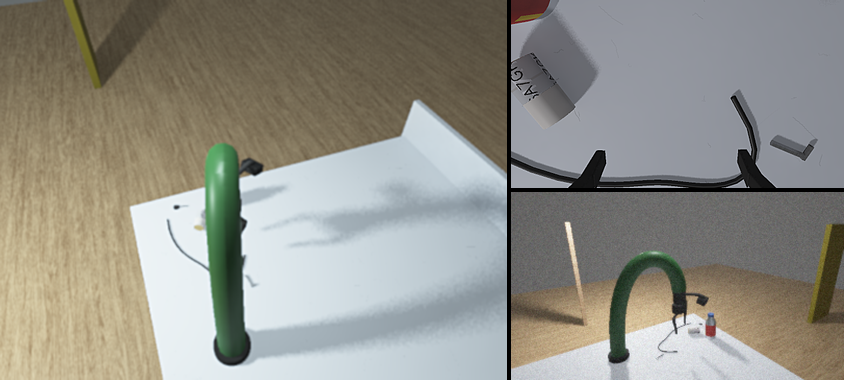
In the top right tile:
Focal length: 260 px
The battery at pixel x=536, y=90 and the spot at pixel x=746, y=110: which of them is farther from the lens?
spot at pixel x=746, y=110
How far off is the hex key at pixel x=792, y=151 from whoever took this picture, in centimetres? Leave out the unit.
26.3
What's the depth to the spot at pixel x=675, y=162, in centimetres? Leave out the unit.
27.8
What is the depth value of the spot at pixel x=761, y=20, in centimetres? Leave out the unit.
22.2
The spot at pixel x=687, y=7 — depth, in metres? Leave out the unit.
0.220
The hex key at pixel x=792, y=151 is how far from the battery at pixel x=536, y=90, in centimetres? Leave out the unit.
24.5
